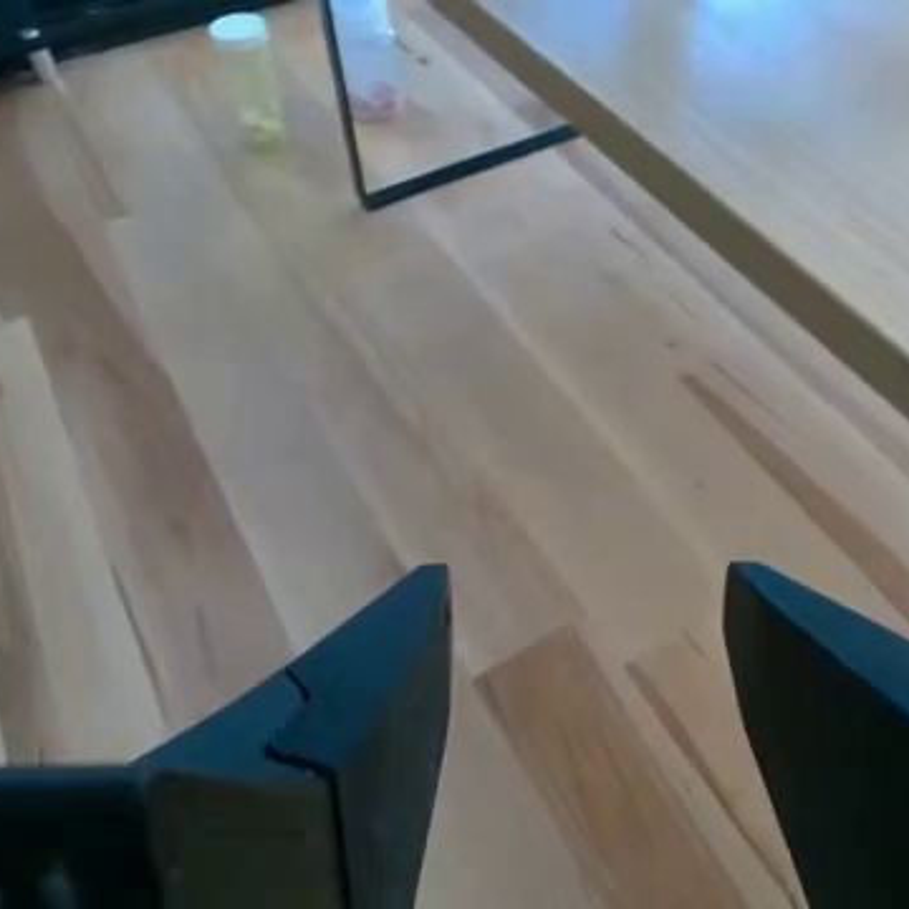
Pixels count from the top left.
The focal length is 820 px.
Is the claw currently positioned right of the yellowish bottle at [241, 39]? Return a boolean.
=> true
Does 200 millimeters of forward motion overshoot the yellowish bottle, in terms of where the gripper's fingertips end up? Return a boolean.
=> false
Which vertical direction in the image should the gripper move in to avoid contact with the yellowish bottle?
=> down
